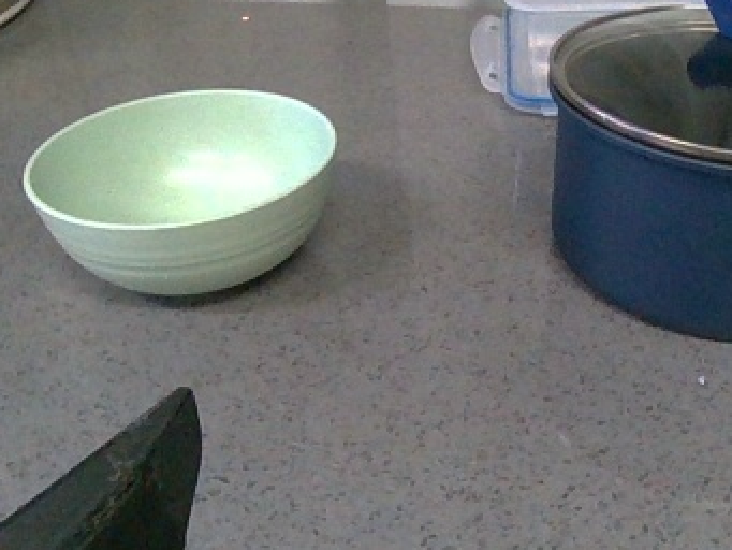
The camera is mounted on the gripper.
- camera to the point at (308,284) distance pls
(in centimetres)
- Looking through the camera, the point at (308,284) is about 40.5 centimetres away.
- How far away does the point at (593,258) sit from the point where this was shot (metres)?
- Along the camera's viewing axis, the point at (593,258) is 0.373 metres out.
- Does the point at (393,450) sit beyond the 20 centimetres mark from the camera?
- Yes.
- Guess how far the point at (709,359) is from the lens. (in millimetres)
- The distance from the camera to the point at (709,359) is 340 millimetres.
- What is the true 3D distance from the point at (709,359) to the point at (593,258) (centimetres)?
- A straight line from the point at (709,359) to the point at (593,258) would be 6.6 centimetres long.
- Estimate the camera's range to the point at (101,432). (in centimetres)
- The distance from the camera to the point at (101,432) is 33.2 centimetres.
